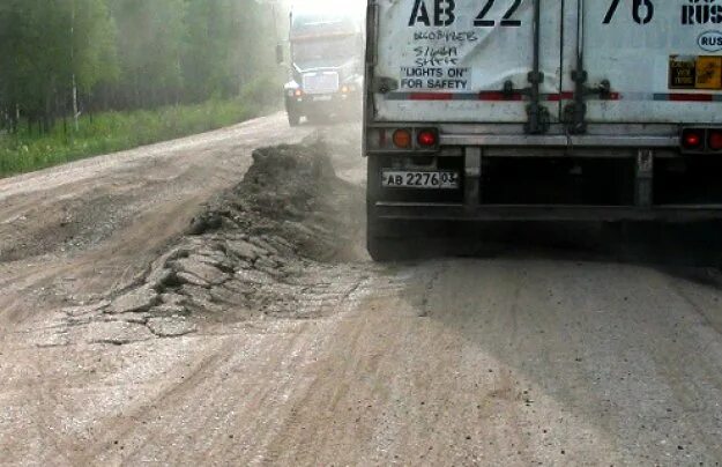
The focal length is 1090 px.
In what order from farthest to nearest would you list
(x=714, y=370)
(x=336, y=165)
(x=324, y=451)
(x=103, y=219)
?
(x=336, y=165), (x=103, y=219), (x=714, y=370), (x=324, y=451)

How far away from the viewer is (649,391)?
575cm

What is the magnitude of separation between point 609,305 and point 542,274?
3.88 feet

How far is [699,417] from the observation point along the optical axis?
5309 mm

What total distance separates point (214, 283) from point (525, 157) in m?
2.89

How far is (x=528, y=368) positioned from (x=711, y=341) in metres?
1.43

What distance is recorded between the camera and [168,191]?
630 inches

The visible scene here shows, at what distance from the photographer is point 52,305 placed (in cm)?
848

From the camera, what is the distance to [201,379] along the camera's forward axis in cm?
604

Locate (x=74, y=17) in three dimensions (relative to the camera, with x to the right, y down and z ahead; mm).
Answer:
(-9693, -7289, 36812)

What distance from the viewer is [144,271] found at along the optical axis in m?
9.10

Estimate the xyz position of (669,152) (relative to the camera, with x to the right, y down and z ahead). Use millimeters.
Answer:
(2596, -685, 9156)

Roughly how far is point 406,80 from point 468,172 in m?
0.95

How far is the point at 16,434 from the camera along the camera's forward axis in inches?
205

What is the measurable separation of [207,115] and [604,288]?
3830cm

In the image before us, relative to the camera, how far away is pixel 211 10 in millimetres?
75625

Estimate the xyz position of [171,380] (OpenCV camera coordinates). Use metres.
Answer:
(-1.05, 0.82, 6.03)

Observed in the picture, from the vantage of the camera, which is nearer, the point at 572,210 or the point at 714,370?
the point at 714,370

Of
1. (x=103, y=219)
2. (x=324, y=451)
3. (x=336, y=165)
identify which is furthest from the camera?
(x=336, y=165)

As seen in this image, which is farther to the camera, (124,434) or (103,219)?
(103,219)

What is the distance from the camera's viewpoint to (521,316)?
24.7 ft

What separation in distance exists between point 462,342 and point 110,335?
2.30 meters
